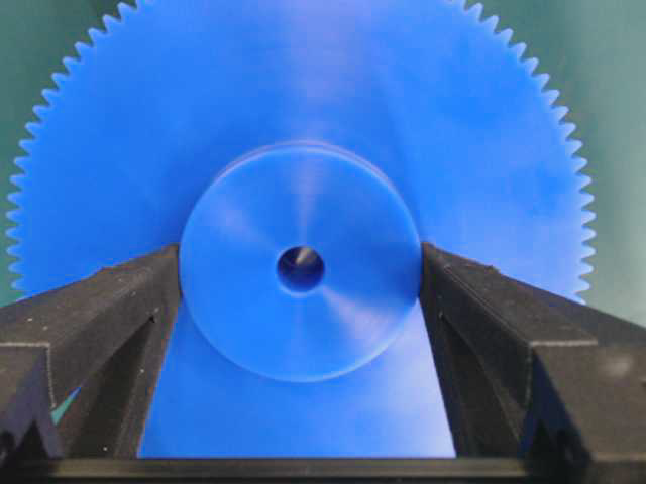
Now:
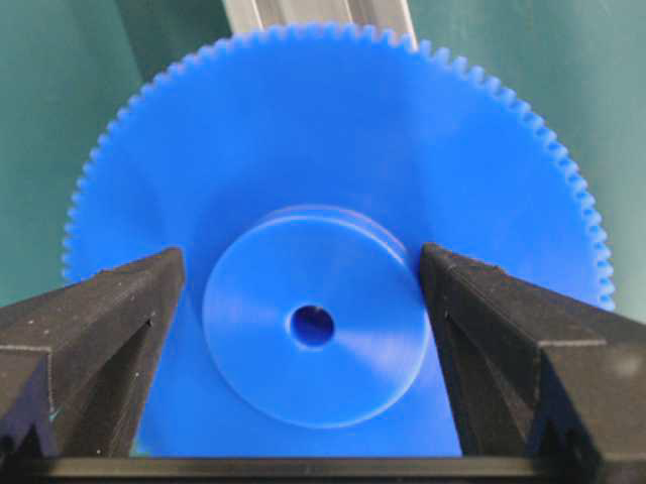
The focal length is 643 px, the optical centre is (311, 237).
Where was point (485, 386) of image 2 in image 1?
on the gripper
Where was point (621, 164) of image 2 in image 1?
[615, 102]
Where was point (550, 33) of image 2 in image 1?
out of view
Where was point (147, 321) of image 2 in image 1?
on the gripper
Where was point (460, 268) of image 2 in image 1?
on the gripper
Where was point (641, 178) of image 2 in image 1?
[638, 115]
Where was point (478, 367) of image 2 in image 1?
on the gripper
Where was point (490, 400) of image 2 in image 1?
on the gripper
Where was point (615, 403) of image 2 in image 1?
on the gripper
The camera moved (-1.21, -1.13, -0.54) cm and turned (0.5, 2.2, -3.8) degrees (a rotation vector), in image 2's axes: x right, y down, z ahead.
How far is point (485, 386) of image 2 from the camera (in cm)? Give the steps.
Match in image 1: it moves with the camera, so can't triangulate
Estimated depth: about 13.0 cm
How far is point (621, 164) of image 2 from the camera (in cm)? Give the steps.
Match in image 1: (615, 102)
Lens distortion: small
With the camera's turn undone = (615, 102) rotated by (-0.5, -2.2, 3.8) degrees = (593, 129)
Disparity in y = 129 - 164 = -35 px
Pixels from centre = 129 - 237 = -108 px
Depth = (focal length * move down - pixels from centre * move ahead) / disparity = (643 * (-1.13) - (-108) * (-0.54)) / (-35) = (-726.59 - 58.32) / (-35) = -784.91 / (-35) = 22.4 cm
